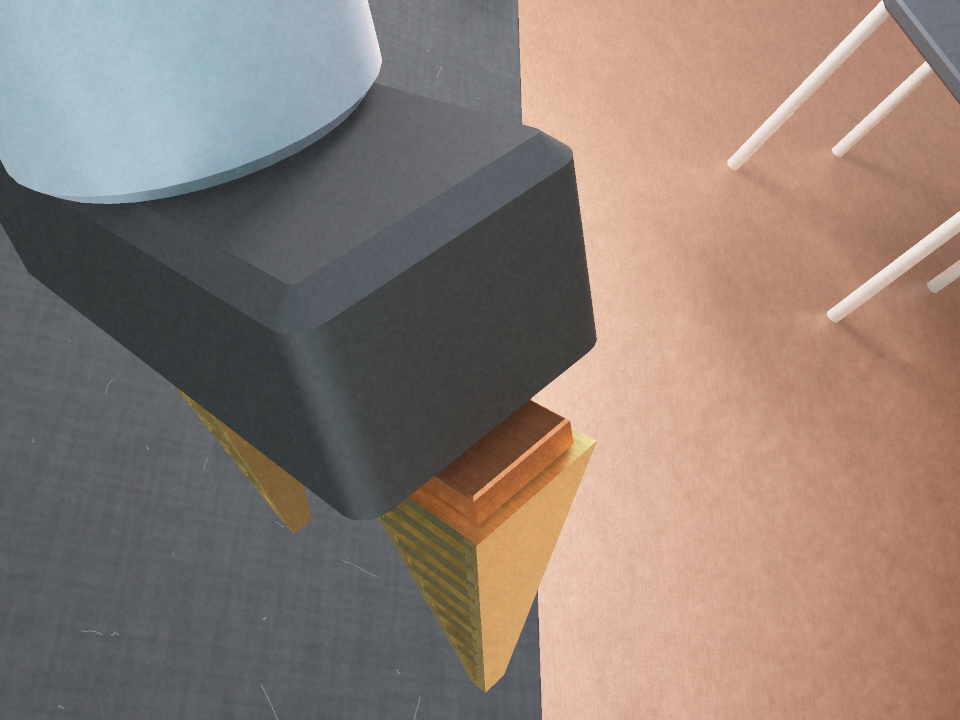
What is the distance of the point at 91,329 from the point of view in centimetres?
52.1

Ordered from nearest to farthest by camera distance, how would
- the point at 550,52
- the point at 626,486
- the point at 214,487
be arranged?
the point at 214,487, the point at 626,486, the point at 550,52

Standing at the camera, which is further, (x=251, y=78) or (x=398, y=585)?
(x=398, y=585)

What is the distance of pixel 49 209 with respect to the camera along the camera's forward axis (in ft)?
0.54

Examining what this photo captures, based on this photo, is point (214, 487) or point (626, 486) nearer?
point (214, 487)

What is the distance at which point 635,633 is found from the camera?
4.335 feet

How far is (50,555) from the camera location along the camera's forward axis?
1.488 ft

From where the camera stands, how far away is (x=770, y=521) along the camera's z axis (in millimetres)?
1544

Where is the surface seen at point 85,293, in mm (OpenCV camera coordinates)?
(-74, -12, 181)

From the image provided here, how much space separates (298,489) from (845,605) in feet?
4.76

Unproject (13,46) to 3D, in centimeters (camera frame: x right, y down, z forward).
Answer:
(-6.0, -4.1, 12.5)

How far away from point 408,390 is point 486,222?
0.03 metres

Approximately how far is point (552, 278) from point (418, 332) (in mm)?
26

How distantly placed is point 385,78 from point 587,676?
0.84 m

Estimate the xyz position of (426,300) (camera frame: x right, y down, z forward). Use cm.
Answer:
(-0.7, -0.8, 12.7)

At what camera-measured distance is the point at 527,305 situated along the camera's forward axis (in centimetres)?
14.2

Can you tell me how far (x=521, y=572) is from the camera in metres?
0.17

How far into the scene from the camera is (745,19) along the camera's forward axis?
7.812ft

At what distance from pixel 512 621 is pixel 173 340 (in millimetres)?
86

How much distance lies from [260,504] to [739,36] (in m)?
2.13

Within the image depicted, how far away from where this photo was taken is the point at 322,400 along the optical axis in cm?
12.2

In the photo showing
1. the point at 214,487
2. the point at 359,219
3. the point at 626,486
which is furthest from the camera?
the point at 626,486

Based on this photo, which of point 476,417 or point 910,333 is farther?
point 910,333
